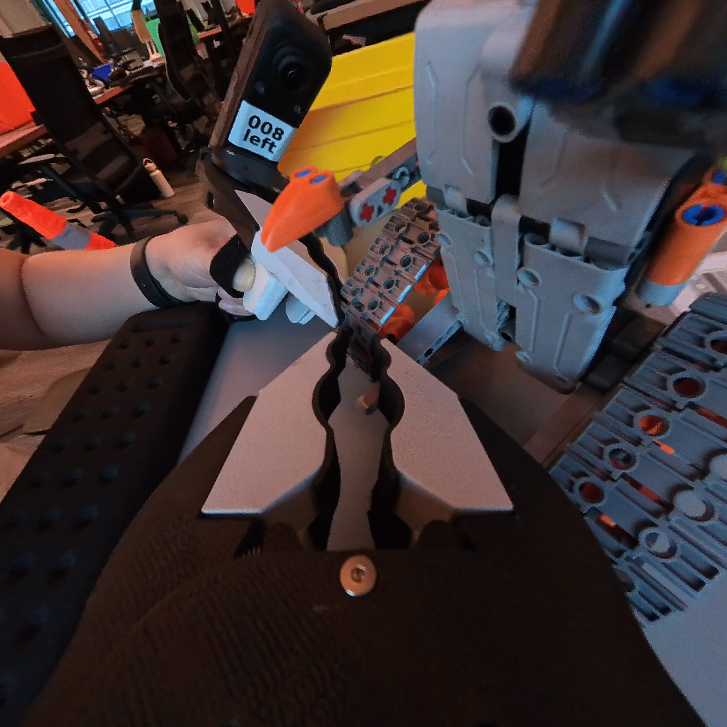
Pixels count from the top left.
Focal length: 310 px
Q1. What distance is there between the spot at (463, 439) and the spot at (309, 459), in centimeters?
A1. 4.0

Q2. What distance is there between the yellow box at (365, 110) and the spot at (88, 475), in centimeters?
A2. 32.4

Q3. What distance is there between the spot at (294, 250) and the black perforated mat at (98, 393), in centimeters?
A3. 18.1

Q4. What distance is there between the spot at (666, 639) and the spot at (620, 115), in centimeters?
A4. 16.4

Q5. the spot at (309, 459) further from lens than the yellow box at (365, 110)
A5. nope

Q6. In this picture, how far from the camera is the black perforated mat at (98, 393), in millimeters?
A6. 217

